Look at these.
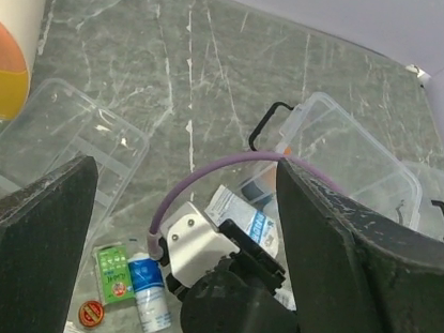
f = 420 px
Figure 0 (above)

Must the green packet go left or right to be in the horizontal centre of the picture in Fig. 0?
right
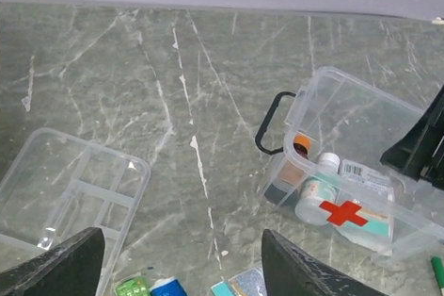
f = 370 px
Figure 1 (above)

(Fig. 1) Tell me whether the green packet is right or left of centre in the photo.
left
